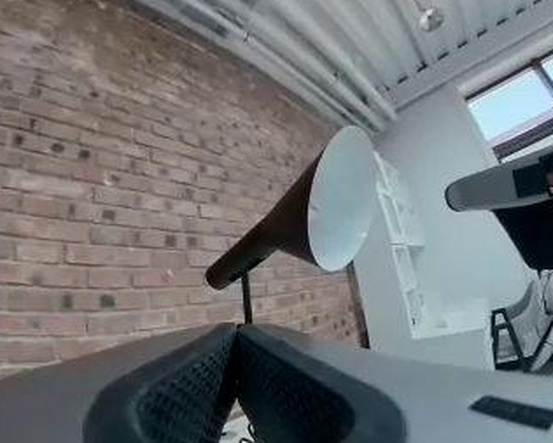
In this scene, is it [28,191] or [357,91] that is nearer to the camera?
[28,191]

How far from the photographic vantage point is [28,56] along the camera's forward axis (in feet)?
1.65

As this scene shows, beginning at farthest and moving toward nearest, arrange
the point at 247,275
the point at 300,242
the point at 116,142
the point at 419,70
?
1. the point at 419,70
2. the point at 116,142
3. the point at 247,275
4. the point at 300,242

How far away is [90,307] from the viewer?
54.1cm

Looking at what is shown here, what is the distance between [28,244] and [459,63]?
10.804 ft

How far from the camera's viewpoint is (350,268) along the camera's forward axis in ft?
5.31

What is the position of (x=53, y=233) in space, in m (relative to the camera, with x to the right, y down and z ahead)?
(-0.539, 0.042, 0.510)

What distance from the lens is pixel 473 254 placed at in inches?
78.63

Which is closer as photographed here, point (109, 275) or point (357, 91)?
point (109, 275)

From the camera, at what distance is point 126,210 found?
68.2 centimetres

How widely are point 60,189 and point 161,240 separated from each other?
1.066ft

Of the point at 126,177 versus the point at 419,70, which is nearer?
the point at 126,177

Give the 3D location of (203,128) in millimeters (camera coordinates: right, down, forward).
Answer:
(-296, -386, 1021)

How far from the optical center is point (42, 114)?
0.53m

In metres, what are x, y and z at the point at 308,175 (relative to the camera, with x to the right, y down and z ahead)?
(0.031, -0.042, 0.245)

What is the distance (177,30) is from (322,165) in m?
1.34

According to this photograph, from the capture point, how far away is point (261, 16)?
120.8 centimetres

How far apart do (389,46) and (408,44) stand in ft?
0.70

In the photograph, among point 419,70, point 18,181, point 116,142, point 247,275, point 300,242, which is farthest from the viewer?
point 419,70

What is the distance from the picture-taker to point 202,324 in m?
0.78

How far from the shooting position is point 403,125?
248.1 cm

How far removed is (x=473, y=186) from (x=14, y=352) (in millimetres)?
791

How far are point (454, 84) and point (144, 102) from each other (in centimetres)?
276.4
